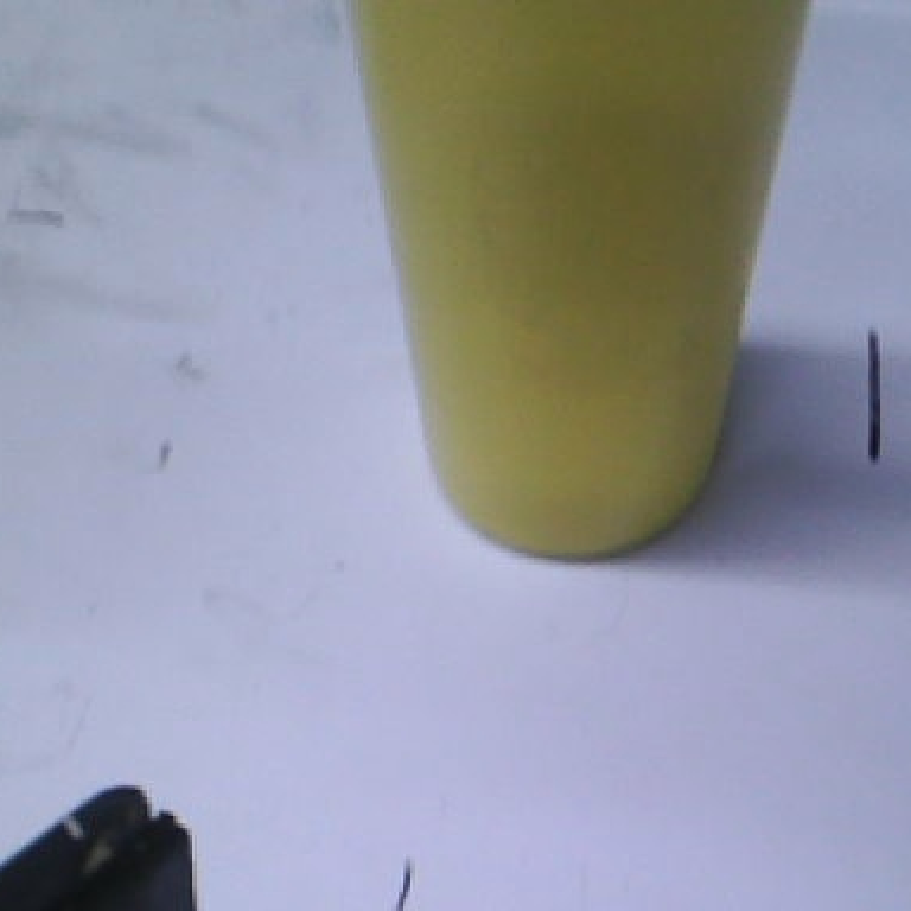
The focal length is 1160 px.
How would you describe where the cup is, relative to the fingers, on all three gripper axes? Measure in inches. right by 0.0in, up by 2.6in, forward by 2.2in
